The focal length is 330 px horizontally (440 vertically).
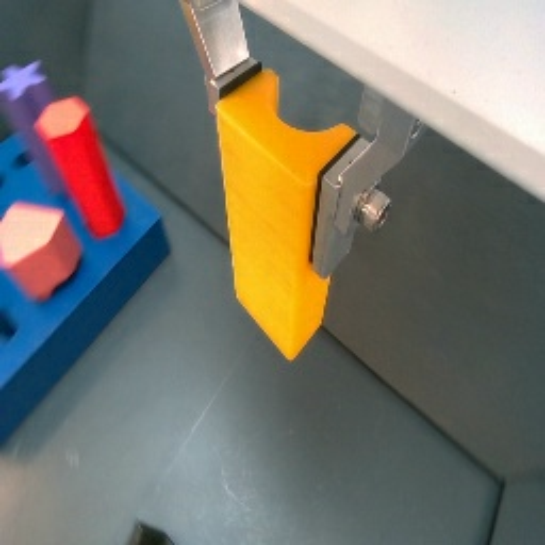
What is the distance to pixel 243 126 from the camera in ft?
0.388

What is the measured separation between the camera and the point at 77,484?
0.981ft

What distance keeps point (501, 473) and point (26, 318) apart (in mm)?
453

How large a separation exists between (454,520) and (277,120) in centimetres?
31.3

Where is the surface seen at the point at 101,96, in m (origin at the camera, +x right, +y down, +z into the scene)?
(-0.241, -0.193, 0.482)

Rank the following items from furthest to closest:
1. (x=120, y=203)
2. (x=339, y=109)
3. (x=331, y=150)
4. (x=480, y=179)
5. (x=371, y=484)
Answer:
(x=120, y=203)
(x=339, y=109)
(x=371, y=484)
(x=480, y=179)
(x=331, y=150)

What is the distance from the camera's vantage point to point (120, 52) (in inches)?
17.86

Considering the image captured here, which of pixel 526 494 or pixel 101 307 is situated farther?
pixel 101 307

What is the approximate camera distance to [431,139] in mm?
296

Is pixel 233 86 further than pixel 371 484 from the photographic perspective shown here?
No

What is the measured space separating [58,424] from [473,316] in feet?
1.302

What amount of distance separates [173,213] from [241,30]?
0.332 meters

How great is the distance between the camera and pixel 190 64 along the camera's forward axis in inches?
15.94

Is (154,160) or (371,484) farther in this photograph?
(154,160)

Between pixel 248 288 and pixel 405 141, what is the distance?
0.104 meters

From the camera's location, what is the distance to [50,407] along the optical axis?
328 mm

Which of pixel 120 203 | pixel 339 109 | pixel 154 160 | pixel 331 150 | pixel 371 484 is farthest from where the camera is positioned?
pixel 154 160

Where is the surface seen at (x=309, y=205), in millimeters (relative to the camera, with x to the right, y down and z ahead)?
(15, -17, 113)

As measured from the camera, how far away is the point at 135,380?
341 mm

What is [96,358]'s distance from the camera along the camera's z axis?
1.147ft

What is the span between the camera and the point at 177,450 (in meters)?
0.313

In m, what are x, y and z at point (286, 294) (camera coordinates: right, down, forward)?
(0.009, 0.008, 0.150)
